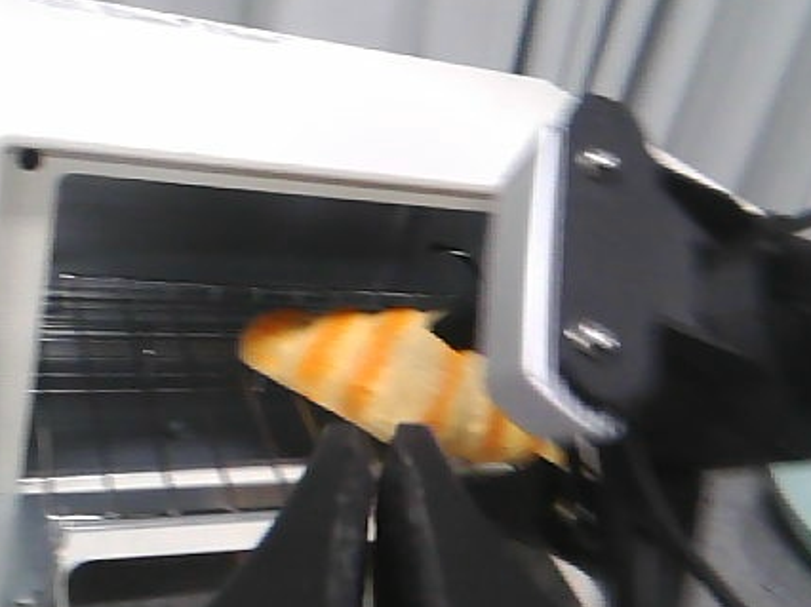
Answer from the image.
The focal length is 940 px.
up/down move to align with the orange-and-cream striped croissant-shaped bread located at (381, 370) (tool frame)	down by 5 inches
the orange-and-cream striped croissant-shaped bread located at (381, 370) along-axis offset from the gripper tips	11 inches
